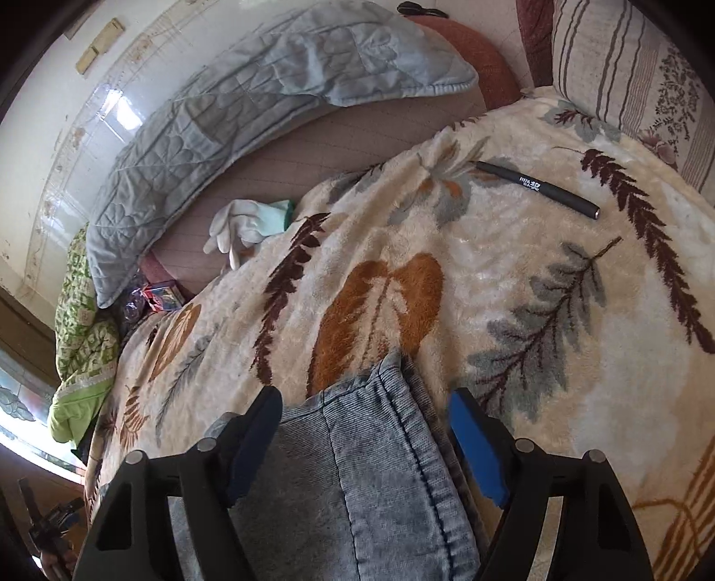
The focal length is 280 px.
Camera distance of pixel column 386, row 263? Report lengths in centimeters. Roughly 23.8 cm from the viewpoint.
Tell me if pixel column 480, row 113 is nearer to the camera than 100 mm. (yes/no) no
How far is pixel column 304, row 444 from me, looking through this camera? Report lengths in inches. I'd say 6.9 in.
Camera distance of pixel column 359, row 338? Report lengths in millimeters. It's 213 mm away.
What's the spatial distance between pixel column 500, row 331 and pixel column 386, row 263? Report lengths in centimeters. Best guess: 11.7 cm.
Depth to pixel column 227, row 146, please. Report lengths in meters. About 0.258 m.
